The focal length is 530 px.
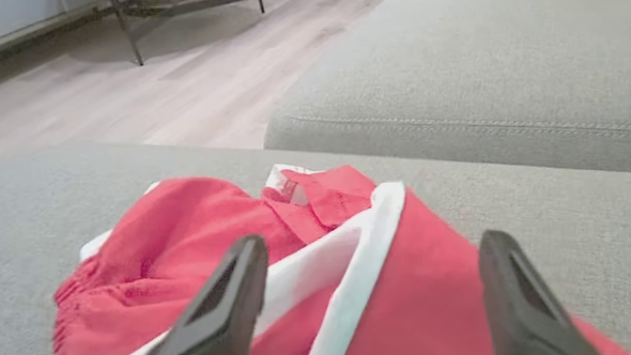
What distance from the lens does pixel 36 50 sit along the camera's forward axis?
271.0 centimetres

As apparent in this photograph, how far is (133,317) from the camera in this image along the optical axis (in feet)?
0.586

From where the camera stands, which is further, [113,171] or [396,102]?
[396,102]

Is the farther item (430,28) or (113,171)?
(430,28)

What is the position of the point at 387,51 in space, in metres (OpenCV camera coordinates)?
(0.090, -0.155, 0.658)

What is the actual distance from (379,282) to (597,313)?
13.4 cm

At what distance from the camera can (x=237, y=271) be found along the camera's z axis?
0.098 metres

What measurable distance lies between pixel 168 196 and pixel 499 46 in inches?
17.80

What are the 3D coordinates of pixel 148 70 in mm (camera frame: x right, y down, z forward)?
(-631, -405, 2098)

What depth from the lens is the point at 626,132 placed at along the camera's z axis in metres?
0.460

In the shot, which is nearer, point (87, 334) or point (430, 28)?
point (87, 334)

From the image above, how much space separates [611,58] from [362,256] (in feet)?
1.638

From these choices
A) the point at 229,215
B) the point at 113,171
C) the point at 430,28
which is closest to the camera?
the point at 229,215

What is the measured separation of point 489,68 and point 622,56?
13.7 cm

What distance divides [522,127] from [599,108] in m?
0.072

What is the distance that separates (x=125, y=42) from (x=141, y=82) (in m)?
0.679

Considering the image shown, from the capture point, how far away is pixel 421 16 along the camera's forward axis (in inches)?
29.24

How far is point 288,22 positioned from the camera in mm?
2373

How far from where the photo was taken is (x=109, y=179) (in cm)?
46.3

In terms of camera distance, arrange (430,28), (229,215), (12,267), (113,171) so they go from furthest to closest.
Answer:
(430,28)
(113,171)
(12,267)
(229,215)

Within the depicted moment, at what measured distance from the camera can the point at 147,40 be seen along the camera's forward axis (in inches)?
98.44

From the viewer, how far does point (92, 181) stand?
0.466m

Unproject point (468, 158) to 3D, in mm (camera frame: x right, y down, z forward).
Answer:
(153, -19, 517)
